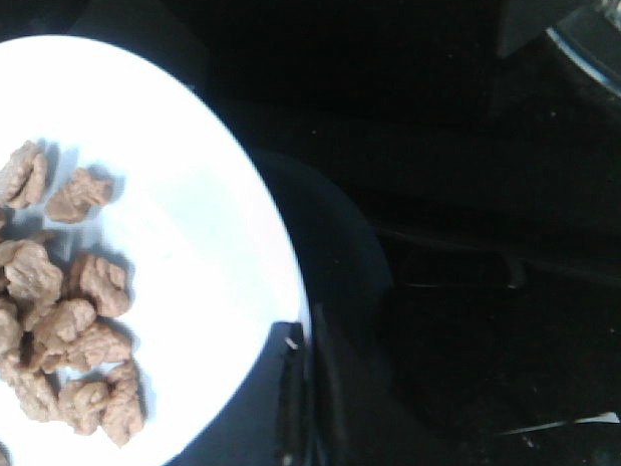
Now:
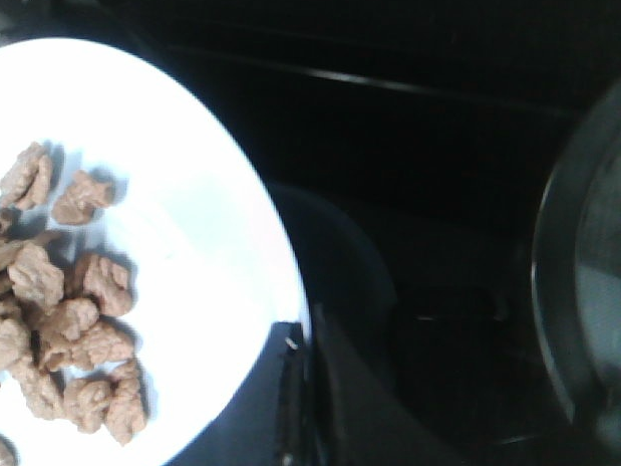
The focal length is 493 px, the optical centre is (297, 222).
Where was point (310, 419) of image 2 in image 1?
on the gripper
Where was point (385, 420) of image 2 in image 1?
on the gripper
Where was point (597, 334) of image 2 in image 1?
out of view
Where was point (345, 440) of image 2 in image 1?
on the gripper
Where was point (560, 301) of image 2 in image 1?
out of view
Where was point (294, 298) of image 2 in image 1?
moved
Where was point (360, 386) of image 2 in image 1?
on the gripper
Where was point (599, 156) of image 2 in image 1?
out of view
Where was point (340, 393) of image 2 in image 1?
on the gripper
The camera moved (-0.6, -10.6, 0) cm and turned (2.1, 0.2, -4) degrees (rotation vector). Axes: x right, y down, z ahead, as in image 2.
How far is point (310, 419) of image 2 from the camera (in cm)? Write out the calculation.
In image 1: it moves with the camera, so can't triangulate
Estimated depth ≈ 8.2 cm
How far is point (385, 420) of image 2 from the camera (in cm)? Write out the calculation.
In image 1: it moves with the camera, so can't triangulate
Estimated depth ≈ 7.3 cm
